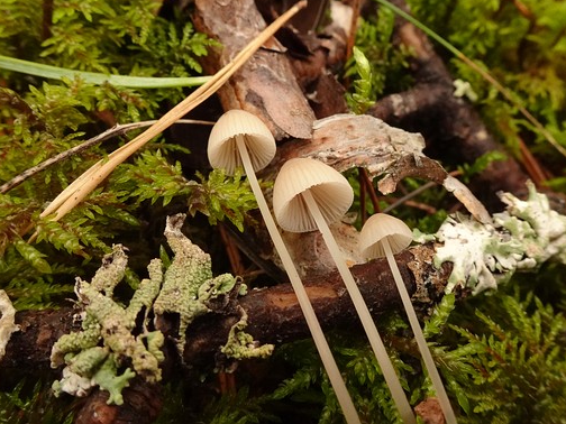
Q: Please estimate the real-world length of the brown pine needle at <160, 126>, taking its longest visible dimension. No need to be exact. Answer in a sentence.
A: The maximum extent of the brown pine needle at <160, 126> is roughly 4 cm.
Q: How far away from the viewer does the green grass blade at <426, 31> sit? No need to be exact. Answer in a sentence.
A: The image puts the green grass blade at <426, 31> at a depth of 12 cm.
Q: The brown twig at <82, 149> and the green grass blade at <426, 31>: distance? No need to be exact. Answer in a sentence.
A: The segment joining the brown twig at <82, 149> and the green grass blade at <426, 31> has a length of 6 cm.
